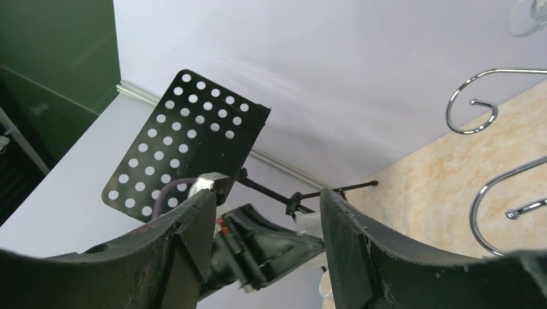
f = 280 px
Q1. Which has the larger distance to the camera, the point at column 276, row 33 or the point at column 399, row 123? Tell me briefly.
A1. The point at column 399, row 123 is the more distant one.

Q2. Can you see whether the point at column 439, row 147 or the point at column 324, row 185 is farther from the camera? Tell me briefly.
A2. The point at column 324, row 185 sits farther back.

Q3. Range to the point at column 179, row 103 in centimetres? Tell me briefly.
A3. The depth is 71.5 cm.

Q4. 30 cm — is the point at column 484, row 112 closer than that to the camera? Answer yes or no.
A4. No.

Q5. Can you tell if the point at column 90, row 206 is more than 100 cm away from the camera? Answer yes or no.
A5. No.

